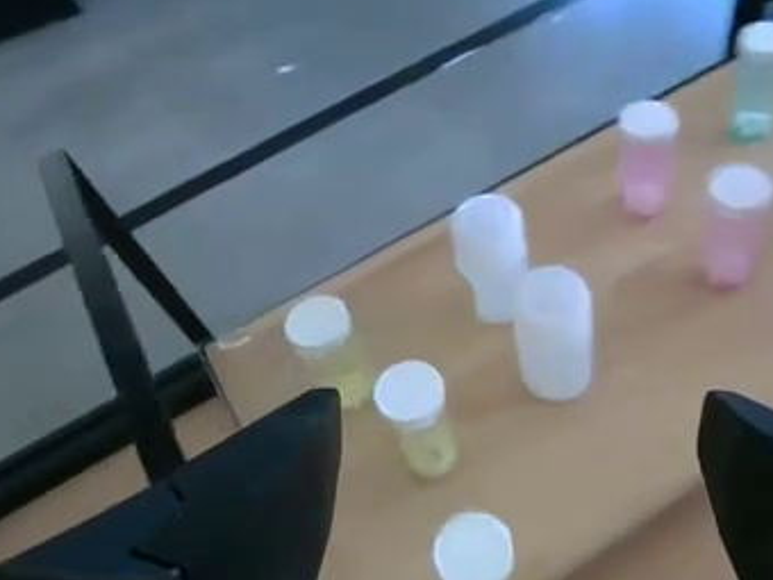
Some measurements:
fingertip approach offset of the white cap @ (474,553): 10.3 cm
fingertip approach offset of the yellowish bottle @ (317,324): 19.2 cm
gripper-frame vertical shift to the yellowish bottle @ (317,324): down by 5.7 cm
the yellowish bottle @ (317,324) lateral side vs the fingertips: left
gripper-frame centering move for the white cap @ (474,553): left by 0.3 cm and down by 10.3 cm
